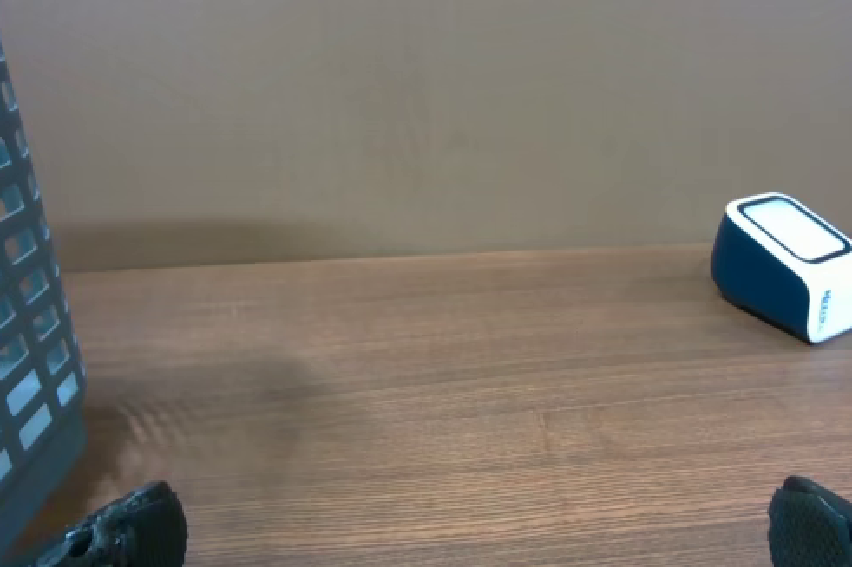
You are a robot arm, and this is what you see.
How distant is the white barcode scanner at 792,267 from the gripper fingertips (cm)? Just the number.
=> 44.1
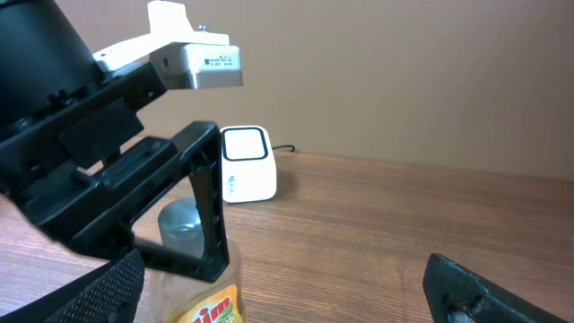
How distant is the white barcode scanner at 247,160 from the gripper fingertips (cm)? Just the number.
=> 37.8
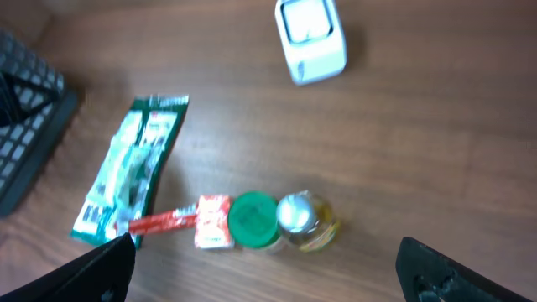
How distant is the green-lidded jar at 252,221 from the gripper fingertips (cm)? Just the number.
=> 22.8
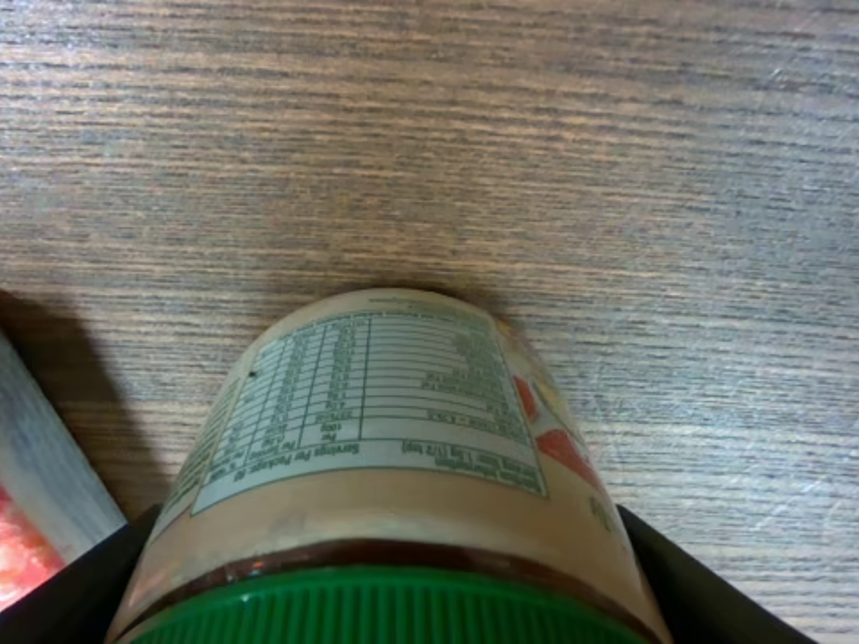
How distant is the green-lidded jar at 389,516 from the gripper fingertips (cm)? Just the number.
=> 4.1
